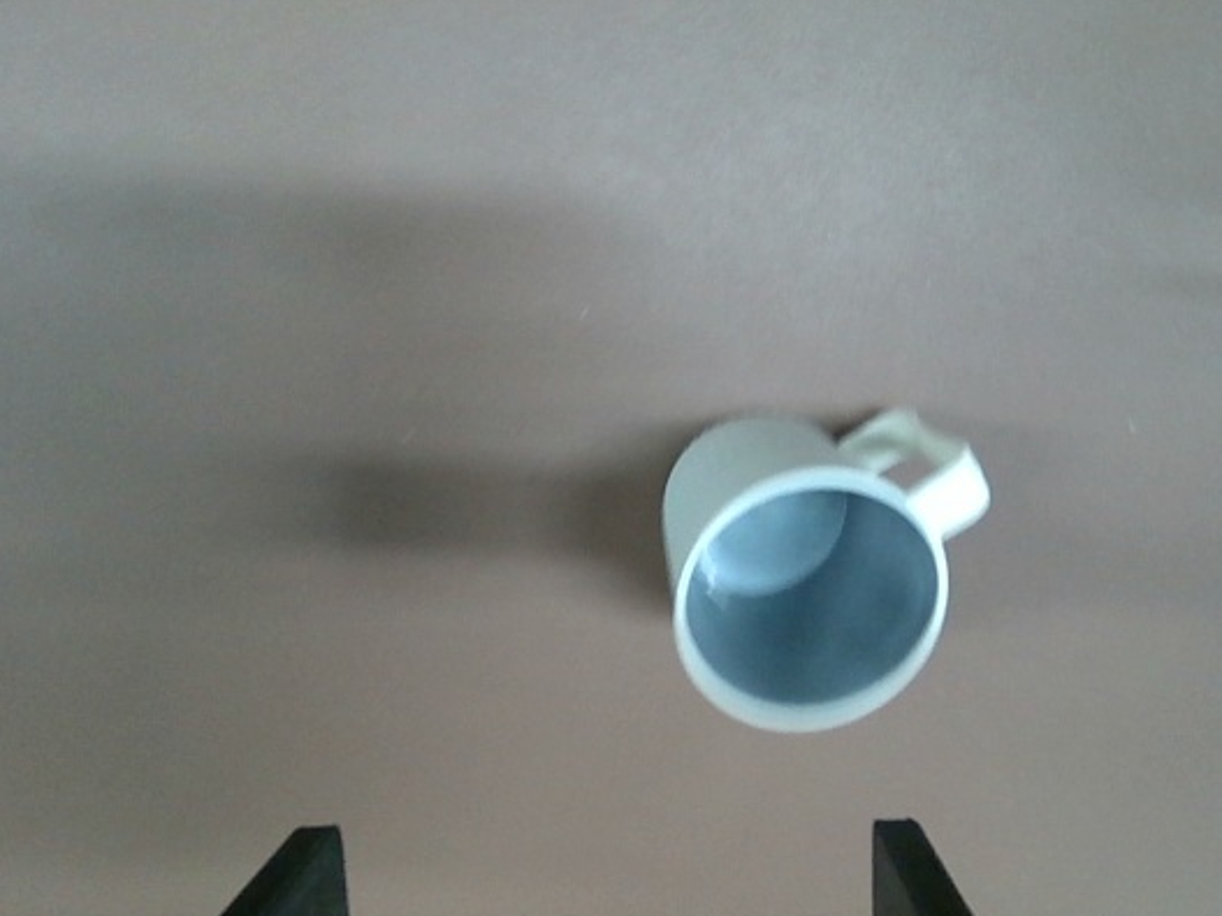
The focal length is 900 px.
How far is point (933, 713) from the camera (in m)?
0.40
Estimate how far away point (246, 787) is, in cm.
38.6
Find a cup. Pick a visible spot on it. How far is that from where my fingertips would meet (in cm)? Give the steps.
Where the fingertips would meet: at (612, 835), depth ≈ 16.4 cm
Cup: at (808, 564), depth ≈ 36.2 cm
Forward = object depth - fingertip depth = 36.2 - 16.4 = 19.8 cm
Right of the fingertips ≈ 6.6 cm
Down from the fingertips ≈ -3.7 cm
Distance = √(forward² + right² + down²) = √(19.8² + 6.6² + (-3.7)²) = 21.2 cm
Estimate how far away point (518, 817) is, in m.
0.40
